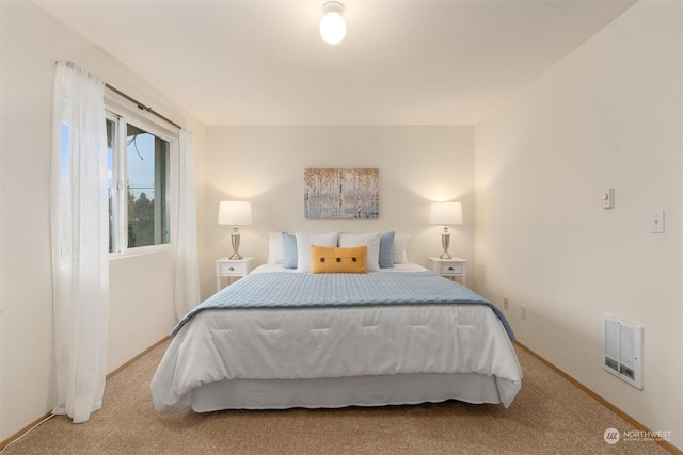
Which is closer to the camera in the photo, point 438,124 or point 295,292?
point 295,292

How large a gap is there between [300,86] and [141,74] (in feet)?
4.15

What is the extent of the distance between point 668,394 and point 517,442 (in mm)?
785

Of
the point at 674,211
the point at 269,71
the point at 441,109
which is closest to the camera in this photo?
the point at 674,211

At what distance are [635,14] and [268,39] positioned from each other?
2.12 metres

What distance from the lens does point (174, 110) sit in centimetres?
321

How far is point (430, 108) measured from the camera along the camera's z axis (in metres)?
3.33

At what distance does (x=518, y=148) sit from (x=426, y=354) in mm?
2167

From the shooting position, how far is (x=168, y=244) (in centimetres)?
325

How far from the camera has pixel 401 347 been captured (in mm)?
1860

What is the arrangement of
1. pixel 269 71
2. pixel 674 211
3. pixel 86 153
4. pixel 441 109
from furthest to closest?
pixel 441 109 > pixel 269 71 > pixel 86 153 > pixel 674 211

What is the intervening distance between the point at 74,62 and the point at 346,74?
5.91 ft

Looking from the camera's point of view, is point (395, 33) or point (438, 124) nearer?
point (395, 33)

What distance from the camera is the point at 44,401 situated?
1.81 meters

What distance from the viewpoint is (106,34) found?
2.05 m

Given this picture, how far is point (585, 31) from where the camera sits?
6.63ft

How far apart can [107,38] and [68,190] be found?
1033 mm

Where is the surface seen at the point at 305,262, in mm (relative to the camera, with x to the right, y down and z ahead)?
(-356, 351, 3205)

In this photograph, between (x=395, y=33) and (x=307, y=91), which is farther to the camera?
(x=307, y=91)

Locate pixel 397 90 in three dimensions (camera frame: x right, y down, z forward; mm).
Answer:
(500, -1228, 2871)

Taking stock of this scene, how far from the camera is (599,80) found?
6.65 ft

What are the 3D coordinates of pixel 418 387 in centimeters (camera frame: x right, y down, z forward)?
(46, 95, 191)

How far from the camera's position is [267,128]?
12.8 feet
